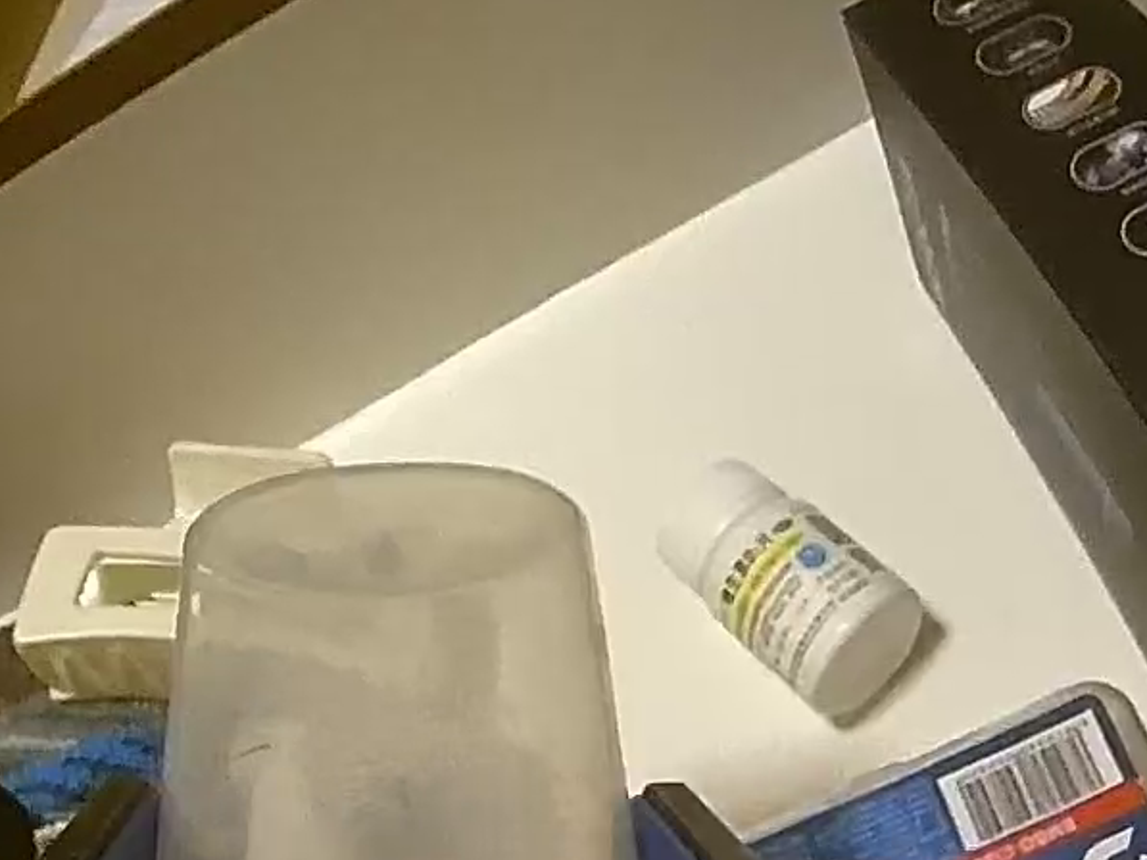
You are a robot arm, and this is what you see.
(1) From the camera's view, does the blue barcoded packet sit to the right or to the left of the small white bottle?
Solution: right
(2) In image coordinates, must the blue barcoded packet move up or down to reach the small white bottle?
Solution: up
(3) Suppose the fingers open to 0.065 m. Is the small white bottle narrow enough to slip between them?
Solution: yes
